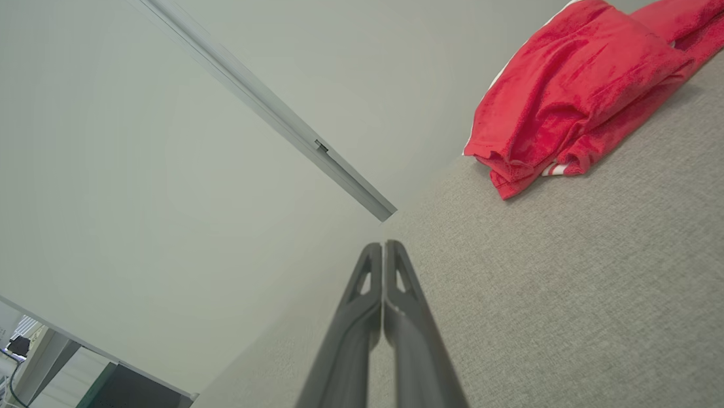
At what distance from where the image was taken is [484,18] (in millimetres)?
649

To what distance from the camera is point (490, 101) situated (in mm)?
330

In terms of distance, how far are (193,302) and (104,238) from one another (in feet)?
0.970

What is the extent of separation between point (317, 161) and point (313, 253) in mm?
270

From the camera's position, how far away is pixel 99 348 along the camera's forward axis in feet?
3.463

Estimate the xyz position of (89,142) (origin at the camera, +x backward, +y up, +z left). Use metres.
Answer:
(-0.780, 0.145, 0.646)

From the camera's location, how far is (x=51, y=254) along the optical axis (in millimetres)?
915

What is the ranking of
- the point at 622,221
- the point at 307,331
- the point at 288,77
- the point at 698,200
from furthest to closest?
the point at 288,77
the point at 307,331
the point at 622,221
the point at 698,200

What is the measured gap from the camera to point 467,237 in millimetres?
292

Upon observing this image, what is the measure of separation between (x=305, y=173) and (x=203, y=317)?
1.961ft

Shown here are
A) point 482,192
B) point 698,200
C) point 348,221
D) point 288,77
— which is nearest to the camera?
point 698,200

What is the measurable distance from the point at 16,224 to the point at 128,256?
0.995 feet

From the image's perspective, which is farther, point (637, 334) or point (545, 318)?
point (545, 318)

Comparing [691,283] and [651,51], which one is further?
[651,51]

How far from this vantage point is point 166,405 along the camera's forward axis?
183.7 cm

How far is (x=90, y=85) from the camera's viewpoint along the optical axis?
727 mm

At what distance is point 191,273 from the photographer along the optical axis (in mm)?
938

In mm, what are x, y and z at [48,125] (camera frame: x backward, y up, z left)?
(-764, 183, 733)

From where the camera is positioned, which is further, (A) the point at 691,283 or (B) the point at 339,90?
(B) the point at 339,90

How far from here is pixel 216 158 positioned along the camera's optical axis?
79.4 centimetres

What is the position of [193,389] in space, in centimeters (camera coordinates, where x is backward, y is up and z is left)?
(-115.9, -68.0, 62.0)

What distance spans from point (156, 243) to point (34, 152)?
13.60 inches

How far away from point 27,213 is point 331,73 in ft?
2.934
